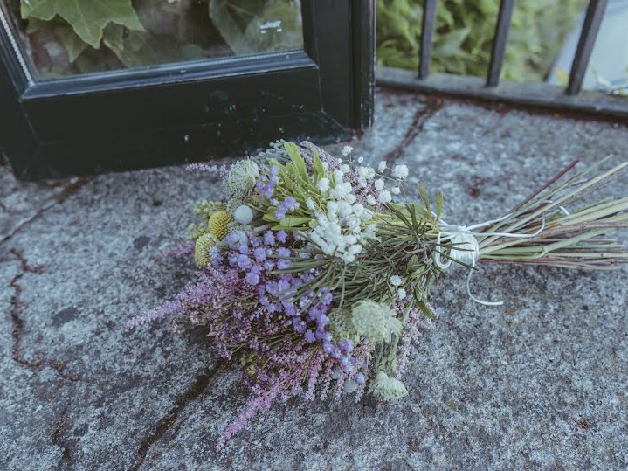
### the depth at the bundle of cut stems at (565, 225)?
Depth: 64.7 centimeters.

